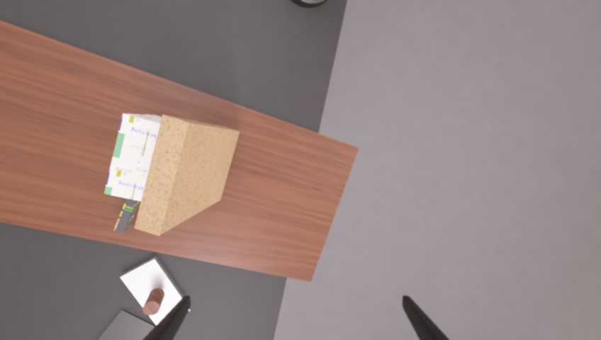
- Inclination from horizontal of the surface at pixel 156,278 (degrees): 0
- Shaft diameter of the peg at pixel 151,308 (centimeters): 2.3
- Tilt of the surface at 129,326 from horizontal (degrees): 0
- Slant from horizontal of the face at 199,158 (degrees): 73
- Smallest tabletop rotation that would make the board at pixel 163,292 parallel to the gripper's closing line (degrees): 64
